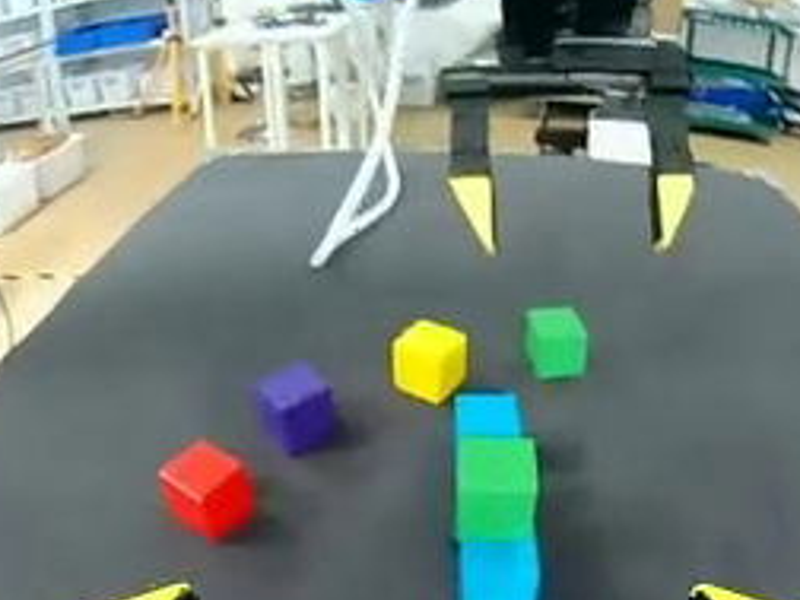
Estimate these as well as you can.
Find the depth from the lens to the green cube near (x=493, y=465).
25.4cm

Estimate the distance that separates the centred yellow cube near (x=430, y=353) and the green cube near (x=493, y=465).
12.6cm

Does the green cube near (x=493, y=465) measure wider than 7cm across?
no

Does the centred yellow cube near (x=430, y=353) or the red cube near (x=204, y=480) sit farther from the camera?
the centred yellow cube

